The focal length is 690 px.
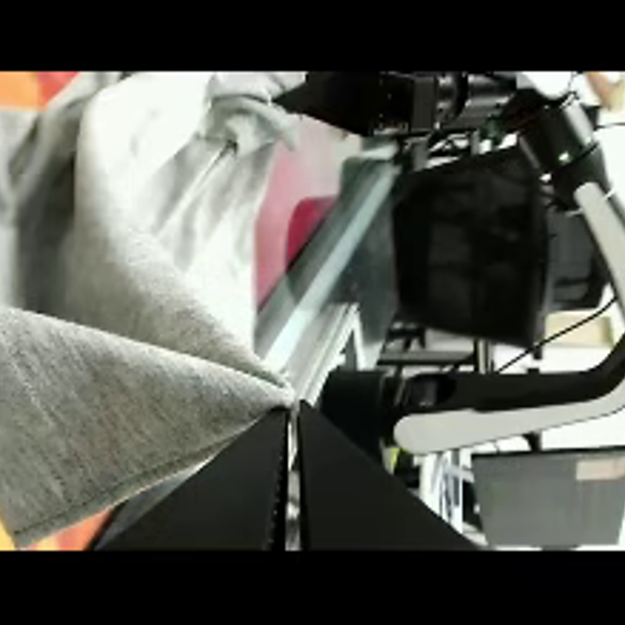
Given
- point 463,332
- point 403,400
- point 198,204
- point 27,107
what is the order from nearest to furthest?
point 27,107
point 198,204
point 403,400
point 463,332

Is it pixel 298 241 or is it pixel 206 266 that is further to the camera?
pixel 298 241

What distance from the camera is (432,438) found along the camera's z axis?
0.784m

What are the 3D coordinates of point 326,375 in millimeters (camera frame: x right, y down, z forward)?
(17, 76, 826)

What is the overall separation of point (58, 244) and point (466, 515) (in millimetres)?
2100

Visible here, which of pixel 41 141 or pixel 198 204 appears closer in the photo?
pixel 41 141

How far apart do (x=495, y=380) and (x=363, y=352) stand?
12.48 inches

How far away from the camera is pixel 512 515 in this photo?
1880 mm

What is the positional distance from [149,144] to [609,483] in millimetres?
1552

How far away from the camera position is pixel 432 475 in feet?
5.688

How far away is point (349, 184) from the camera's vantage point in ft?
3.375

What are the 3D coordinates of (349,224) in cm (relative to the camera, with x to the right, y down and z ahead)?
(5.3, -12.6, 97.9)

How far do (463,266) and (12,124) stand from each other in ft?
4.926

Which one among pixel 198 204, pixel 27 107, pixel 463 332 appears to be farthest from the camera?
pixel 463 332

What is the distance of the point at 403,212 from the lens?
5.955 ft

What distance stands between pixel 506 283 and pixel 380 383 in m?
1.004

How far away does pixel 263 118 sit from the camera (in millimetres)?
666

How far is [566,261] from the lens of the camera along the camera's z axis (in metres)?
1.683

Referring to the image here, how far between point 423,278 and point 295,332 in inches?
42.77

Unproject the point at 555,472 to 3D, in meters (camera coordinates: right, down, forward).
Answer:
(0.587, 0.388, 1.673)

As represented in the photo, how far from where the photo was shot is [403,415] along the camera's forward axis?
2.555ft

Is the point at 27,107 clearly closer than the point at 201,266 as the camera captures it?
Yes

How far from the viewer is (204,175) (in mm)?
566
